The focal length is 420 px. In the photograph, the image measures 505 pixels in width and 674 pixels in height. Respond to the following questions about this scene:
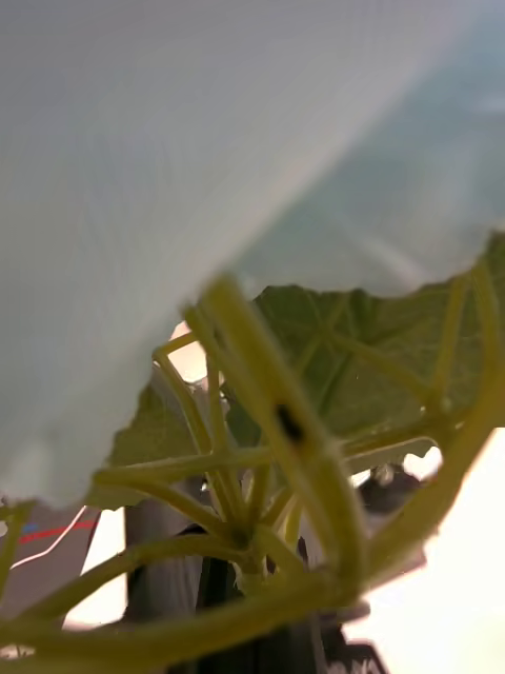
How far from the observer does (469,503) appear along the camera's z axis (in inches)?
16.42

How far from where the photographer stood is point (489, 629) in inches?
12.62

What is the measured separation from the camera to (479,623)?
325 millimetres

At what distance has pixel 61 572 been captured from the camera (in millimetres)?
1433

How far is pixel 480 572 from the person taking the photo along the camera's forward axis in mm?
358

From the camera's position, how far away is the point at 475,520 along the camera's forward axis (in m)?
0.40

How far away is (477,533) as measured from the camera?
38.8 cm

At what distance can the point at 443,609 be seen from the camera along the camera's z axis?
1.120 ft

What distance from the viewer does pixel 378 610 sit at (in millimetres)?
356
